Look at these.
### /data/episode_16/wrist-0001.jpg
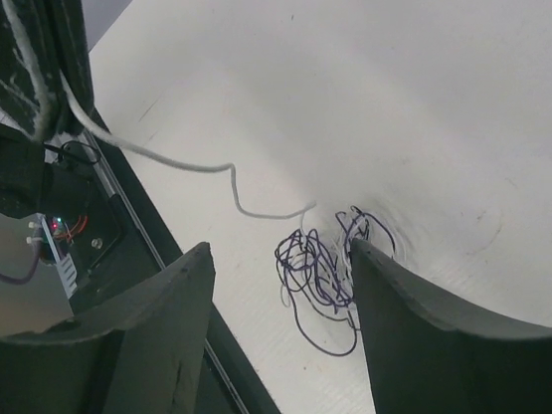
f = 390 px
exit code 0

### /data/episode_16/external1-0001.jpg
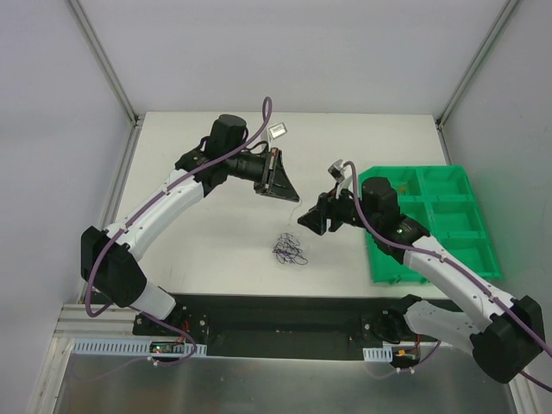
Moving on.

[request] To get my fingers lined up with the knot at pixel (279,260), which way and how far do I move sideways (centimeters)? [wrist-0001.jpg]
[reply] Estimate: 0.4 cm left.
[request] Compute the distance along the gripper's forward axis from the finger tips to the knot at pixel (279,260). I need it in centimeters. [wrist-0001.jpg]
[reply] 11.2 cm from the fingertips.
